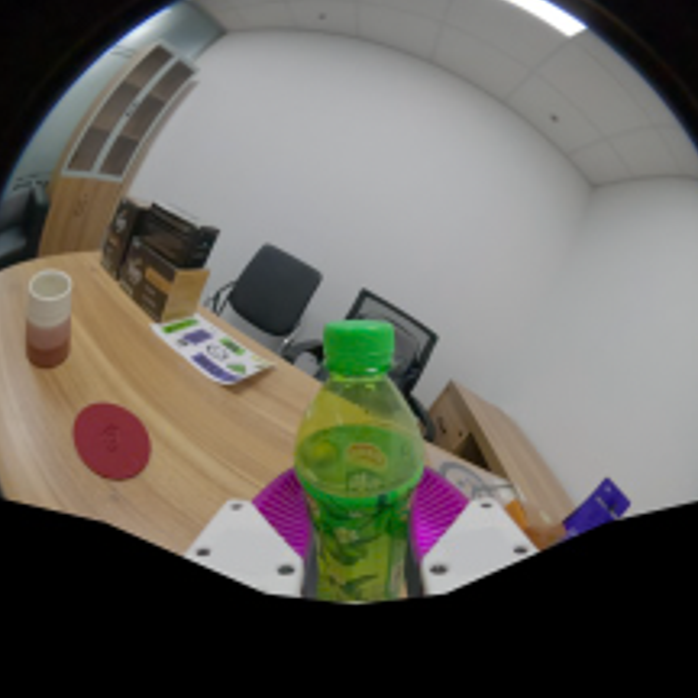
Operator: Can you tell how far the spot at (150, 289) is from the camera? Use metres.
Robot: 0.356 m
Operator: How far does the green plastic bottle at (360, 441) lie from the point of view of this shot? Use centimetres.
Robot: 8.9 cm
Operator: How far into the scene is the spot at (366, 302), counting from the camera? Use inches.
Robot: 48.1 in
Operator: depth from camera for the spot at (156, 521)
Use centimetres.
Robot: 14.3 cm
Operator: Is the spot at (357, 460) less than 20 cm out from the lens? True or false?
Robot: true
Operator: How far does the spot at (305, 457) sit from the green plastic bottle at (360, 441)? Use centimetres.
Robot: 2.2 cm
